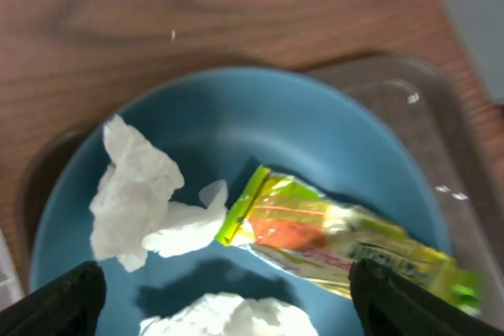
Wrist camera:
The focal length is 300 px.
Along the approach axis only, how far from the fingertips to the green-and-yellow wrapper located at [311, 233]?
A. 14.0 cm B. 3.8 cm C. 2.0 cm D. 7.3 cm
D

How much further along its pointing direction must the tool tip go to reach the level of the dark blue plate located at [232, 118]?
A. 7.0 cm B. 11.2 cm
B

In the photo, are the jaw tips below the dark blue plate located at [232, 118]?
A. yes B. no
A

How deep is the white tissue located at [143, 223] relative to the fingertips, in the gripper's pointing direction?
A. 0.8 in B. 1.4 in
B

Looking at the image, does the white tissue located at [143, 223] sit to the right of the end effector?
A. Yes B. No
B

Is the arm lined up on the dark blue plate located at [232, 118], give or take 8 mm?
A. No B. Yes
A

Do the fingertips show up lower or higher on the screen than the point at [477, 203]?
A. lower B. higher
A

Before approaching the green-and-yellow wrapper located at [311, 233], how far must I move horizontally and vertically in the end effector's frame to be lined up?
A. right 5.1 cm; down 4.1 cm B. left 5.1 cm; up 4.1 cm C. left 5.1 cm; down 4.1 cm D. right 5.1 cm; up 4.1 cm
A

